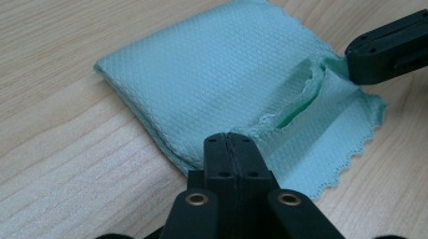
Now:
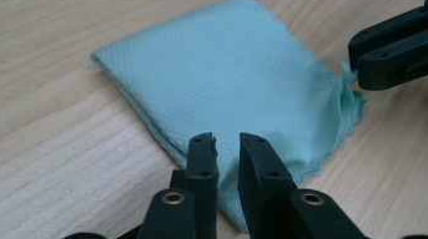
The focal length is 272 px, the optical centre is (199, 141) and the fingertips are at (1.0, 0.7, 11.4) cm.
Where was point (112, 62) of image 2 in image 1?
[114, 71]
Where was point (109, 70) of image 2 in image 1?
[111, 79]
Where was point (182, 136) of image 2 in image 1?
[188, 147]
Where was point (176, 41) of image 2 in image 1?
[181, 46]
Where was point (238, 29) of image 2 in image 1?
[249, 30]
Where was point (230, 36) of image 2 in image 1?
[240, 39]
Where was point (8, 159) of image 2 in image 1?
[10, 177]
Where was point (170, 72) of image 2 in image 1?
[177, 79]
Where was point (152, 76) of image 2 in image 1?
[158, 84]
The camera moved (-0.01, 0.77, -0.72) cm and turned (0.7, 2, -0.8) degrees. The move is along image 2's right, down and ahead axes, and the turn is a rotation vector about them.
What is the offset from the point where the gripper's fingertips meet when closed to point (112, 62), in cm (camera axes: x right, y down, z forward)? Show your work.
Same point in image 1: (114, 71)
Lens distortion: small, but the parallax is too slight for a reliable depth
Estimated depth ≈ 15.0 cm
Right of the camera = (x − centre x) × depth ÷ focal length = (112 − 199) × 15.0 ÷ 272 = -4.8 cm
Down from the camera = (y − centre y) × depth ÷ focal length = (62 − 141) × 15.0 ÷ 272 = -4.4 cm
From the fingertips = (right, down, depth) − fingertips = (-4.8, -4.4, 15.0) − (1.0, 0.7, 11.4) = (-5.8, -5.1, 3.6) cm
Would the fingertips close on that exact spot? no
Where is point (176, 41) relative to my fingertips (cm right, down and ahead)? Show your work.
Same point in image 1: (181, 46)
Lens distortion: small
With the camera's turn undone = (181, 46) rotated by (-0.7, -2, 0.8) degrees = (173, 49)
Parallax in y = 49 − 41 = 8 px, too small to triangulate
Estimated depth ≈ 16.6 cm
Right of the camera = (x − centre x) × depth ÷ focal length = (176 − 199) × 16.6 ÷ 272 = -1.4 cm
Down from the camera = (y − centre y) × depth ÷ focal length = (41 − 141) × 16.6 ÷ 272 = -6.1 cm
From the fingertips = (right, down, depth) − fingertips = (-1.4, -6.1, 16.6) − (1.0, 0.7, 11.4) = (-2.4, -6.8, 5.2) cm
Would the fingertips close on that exact spot? no
